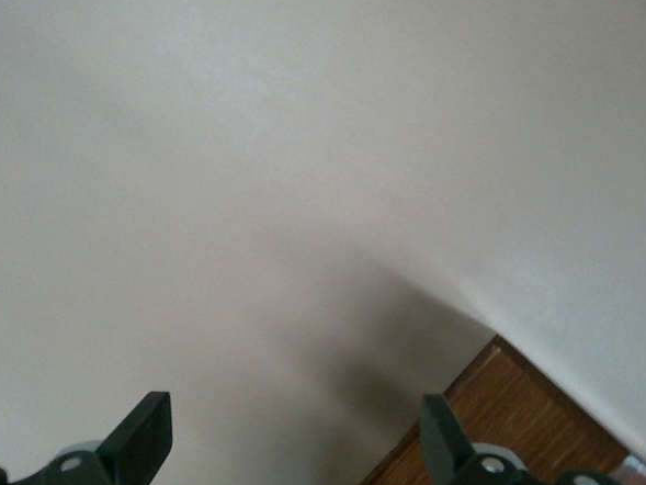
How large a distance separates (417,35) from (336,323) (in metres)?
0.31

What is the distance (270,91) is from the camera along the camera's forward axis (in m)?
0.44

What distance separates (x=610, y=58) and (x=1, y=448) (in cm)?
79.7

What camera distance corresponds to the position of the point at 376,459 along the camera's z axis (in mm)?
492

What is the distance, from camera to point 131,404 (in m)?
0.48

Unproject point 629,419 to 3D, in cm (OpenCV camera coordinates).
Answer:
(35.3, 20.5, 48.1)

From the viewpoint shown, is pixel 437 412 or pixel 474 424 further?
pixel 474 424

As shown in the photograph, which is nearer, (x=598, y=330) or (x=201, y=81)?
(x=201, y=81)

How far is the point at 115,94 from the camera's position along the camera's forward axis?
1.439 ft

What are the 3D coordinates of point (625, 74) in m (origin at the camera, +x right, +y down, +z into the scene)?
(0.306, -0.170, 0.431)

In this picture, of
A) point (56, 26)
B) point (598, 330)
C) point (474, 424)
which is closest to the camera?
point (474, 424)

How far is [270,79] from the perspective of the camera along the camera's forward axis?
1.429 ft

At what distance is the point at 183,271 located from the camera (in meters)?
0.46

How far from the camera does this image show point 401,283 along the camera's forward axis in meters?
0.46

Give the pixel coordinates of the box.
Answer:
(517, 426)

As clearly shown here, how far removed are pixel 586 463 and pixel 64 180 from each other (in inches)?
20.84

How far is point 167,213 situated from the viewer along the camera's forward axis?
1.492 feet

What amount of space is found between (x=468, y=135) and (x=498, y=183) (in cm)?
6.0
